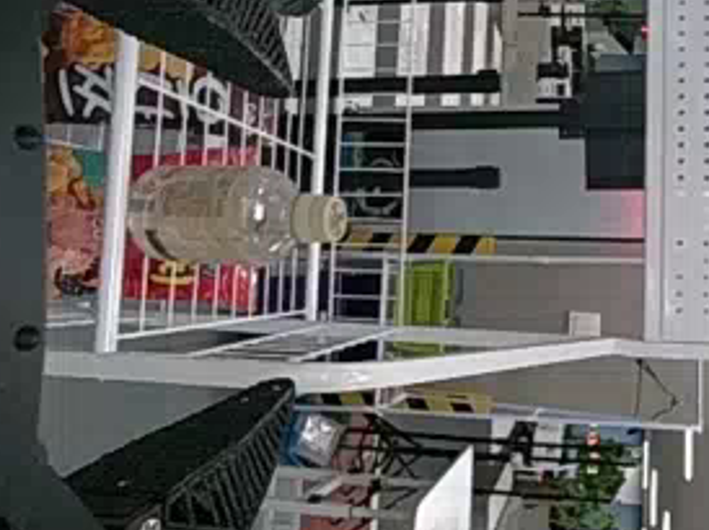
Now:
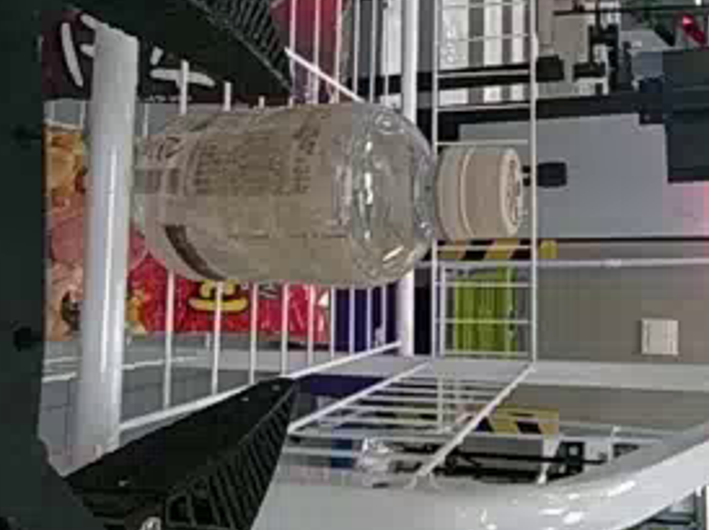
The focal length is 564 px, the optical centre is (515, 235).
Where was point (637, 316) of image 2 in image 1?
[566, 308]
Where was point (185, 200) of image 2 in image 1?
[157, 217]
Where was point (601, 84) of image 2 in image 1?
[563, 84]
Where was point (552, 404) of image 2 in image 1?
[490, 390]
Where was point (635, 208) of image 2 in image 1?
[568, 209]
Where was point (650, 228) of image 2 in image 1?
[581, 229]
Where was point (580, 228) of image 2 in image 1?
[518, 226]
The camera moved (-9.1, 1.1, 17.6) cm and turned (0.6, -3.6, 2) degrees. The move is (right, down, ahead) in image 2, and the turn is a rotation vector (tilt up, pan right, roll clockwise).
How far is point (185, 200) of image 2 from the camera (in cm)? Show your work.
In image 1: (157, 217)
Lens distortion: small
Corrected for the turn = (157, 217) rotated by (-0.6, 3.6, -2) degrees = (205, 235)
Shift in y = 235 - 200 = 35 px
Pixels from centre = 235 - 235 = 0 px
Depth = (focal length * move down - pixels from centre * move ahead) / shift = (564 * 1.1 - 0 * 17.6) / 35 = (620.4 - 0) / 35 = 620.4 / 35 = 17.7 cm
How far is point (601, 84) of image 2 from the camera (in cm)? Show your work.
In image 1: (563, 84)
Lens distortion: small
Corrected for the turn = (563, 84) rotated by (-0.6, 3.6, -2) degrees = (594, 87)
Shift in x = 594 - 601 = -7 px, too small to triangulate
Depth by eye ≈ 815.4 cm
